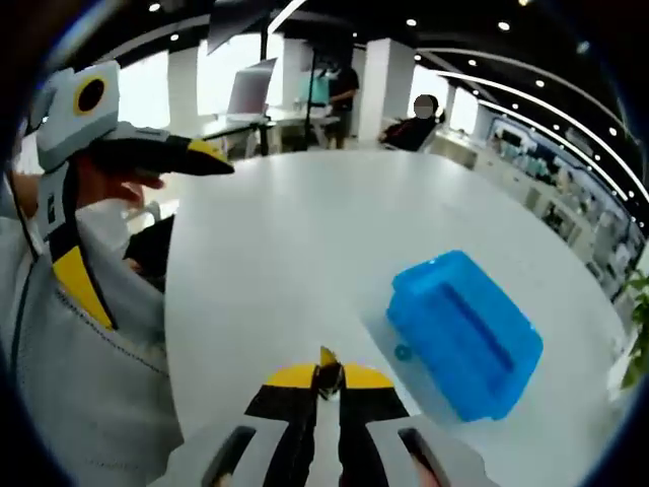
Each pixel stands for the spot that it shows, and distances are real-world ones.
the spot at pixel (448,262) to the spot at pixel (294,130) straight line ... 98.3 inches
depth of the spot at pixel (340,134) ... 82.4 inches
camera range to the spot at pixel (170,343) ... 6.6 inches
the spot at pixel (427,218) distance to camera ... 15.3 inches
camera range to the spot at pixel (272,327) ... 7.9 inches
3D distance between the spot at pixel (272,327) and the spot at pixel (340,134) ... 93.7 inches
